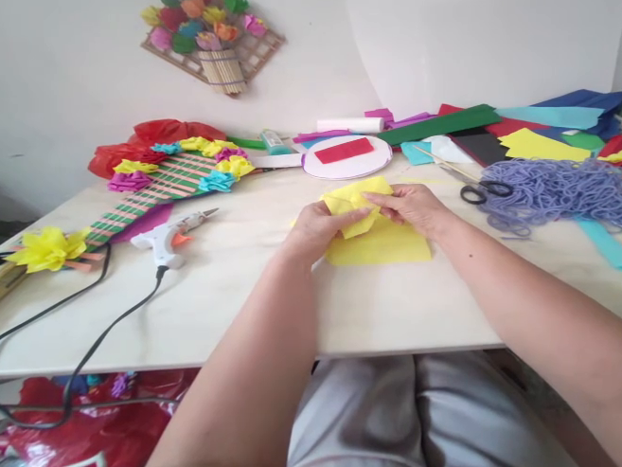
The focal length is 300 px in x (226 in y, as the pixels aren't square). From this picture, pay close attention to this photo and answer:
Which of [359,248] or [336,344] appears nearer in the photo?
[336,344]

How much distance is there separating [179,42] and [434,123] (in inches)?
22.45

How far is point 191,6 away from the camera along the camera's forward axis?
0.50 meters

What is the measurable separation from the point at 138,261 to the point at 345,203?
30.7cm

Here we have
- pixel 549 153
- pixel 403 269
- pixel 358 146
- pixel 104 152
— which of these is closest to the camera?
pixel 403 269

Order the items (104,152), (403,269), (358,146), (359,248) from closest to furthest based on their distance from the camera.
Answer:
(403,269) < (359,248) < (358,146) < (104,152)

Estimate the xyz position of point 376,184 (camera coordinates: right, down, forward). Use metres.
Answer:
(0.081, -0.080, 0.351)

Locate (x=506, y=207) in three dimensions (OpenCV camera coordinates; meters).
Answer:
(0.273, -0.046, 0.378)

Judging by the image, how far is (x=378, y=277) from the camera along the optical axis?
34.6 cm

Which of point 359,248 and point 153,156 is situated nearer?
point 359,248

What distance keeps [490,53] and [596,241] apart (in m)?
0.54

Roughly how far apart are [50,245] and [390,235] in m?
0.45

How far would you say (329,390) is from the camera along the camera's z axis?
0.44m

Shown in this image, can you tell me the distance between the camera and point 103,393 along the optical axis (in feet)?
3.38

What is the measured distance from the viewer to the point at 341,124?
0.66 meters

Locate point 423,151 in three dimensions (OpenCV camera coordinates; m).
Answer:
(0.224, -0.213, 0.539)

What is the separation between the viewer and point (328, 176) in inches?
21.75

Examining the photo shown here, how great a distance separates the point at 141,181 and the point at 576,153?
0.76 metres

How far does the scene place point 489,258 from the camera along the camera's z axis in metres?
0.27

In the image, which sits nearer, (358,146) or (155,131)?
(358,146)

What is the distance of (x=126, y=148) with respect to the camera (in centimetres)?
67.6

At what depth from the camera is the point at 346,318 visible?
31.9 cm

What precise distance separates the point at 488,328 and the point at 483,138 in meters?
0.47
